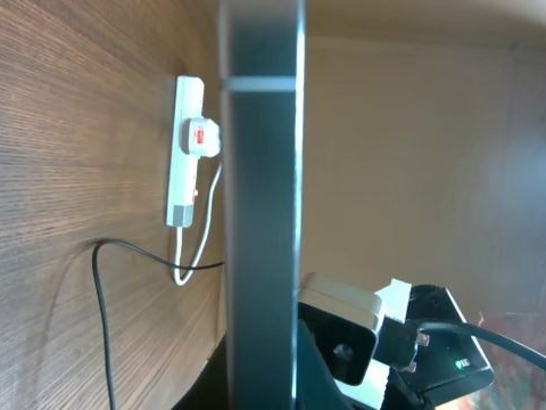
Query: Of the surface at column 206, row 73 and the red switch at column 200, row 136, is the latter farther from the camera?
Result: no
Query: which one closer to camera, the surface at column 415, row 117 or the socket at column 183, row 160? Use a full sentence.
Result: Of the surface at column 415, row 117 and the socket at column 183, row 160, nearest the camera position is the socket at column 183, row 160.
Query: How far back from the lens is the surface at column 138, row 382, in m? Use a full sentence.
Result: The depth of the surface at column 138, row 382 is 0.457 meters.
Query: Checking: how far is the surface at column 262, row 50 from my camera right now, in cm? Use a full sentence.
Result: From the lens, the surface at column 262, row 50 is about 4.8 centimeters away.
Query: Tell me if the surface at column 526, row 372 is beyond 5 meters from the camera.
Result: no
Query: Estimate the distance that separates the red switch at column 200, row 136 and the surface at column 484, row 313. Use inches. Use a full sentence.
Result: The real-world distance between the red switch at column 200, row 136 and the surface at column 484, row 313 is approximately 32.7 inches.
